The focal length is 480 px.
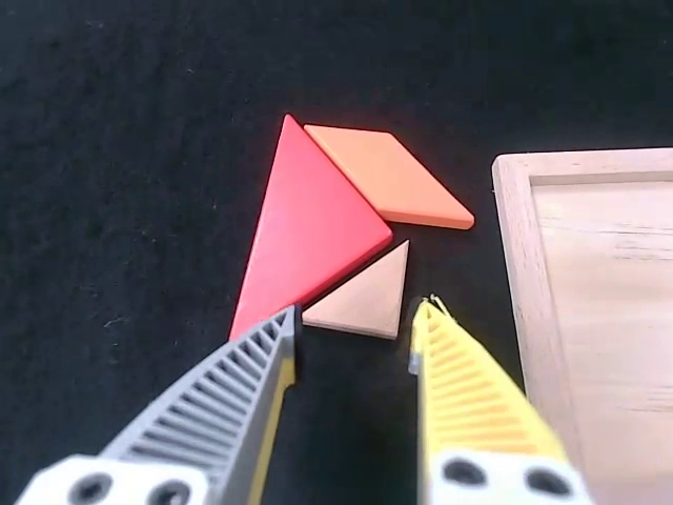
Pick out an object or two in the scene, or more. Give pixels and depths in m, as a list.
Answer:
- red triangle (306, 225): 0.166 m
- tan triangle (368, 300): 0.156 m

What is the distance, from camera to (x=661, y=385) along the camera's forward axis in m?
0.150

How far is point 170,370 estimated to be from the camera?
15.7 cm

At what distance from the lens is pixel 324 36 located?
211mm

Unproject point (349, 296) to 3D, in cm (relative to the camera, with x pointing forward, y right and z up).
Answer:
(15.7, 0.8, -1.6)

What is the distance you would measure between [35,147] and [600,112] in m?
0.228

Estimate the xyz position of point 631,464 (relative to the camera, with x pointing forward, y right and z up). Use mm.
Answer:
(142, 91, -65)

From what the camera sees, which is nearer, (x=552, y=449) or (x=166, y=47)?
(x=552, y=449)

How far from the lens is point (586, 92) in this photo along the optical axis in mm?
196

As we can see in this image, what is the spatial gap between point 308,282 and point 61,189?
0.106 metres

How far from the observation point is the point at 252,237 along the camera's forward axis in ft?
0.573

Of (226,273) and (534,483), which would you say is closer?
(534,483)

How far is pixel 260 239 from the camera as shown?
16.5 cm

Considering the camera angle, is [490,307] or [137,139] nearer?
[490,307]

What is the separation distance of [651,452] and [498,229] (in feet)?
0.269

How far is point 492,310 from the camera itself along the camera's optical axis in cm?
16.1

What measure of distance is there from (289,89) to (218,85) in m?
0.030

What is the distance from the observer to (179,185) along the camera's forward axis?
0.605ft
